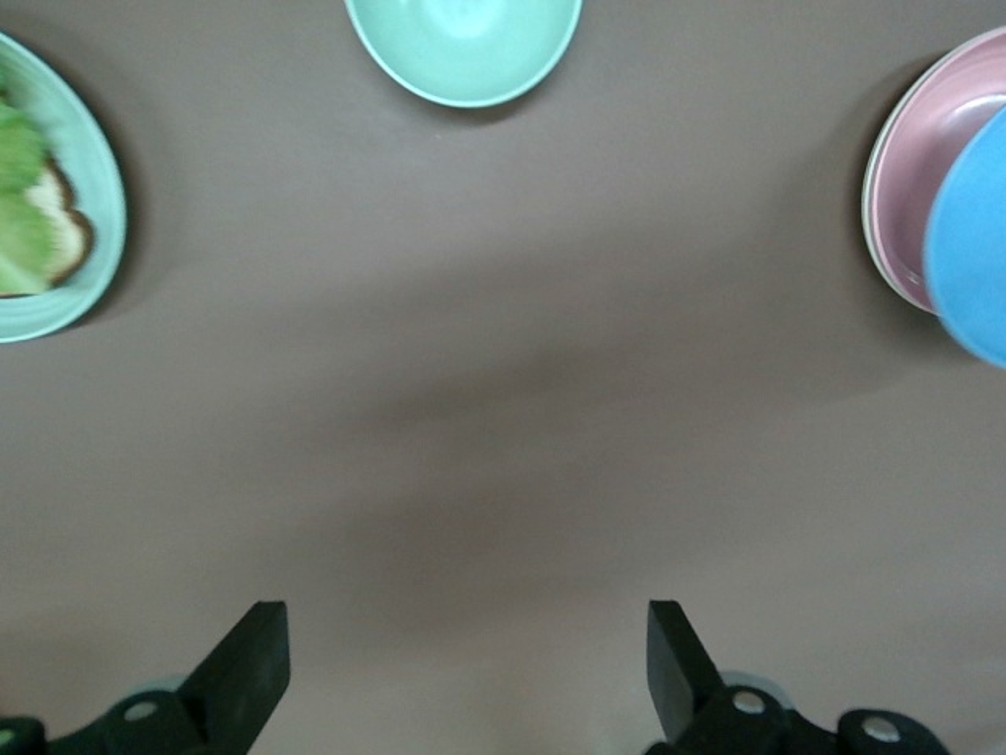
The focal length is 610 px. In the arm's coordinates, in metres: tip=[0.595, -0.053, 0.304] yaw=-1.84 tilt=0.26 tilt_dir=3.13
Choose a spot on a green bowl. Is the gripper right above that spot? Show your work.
Green bowl: pixel (464, 46)
Spot straight below the gripper: (464, 329)
Offset right in the picture: about 0.009 m
Offset up in the picture: about 0.187 m
Picture right, in the arm's axes = (cos(yaw), sin(yaw)) = (cos(-1.84), sin(-1.84)) = (-0.266, -0.964)
Picture up, in the arm's axes = (-sin(yaw), cos(yaw)) = (0.964, -0.266)
Move = offset right * picture right + offset up * picture up = 0.009 * (-0.266, -0.964) + 0.187 * (0.964, -0.266) = (0.178, -0.058) m
Goal = tip + move = (0.595, -0.053) + (0.178, -0.058) = (0.773, -0.111) m
Distance to move = sqrt(0.178^2 + (-0.058)^2) = 0.187 m
Lined up (within 0.02 m)? 0.187 >= 0.02, so no
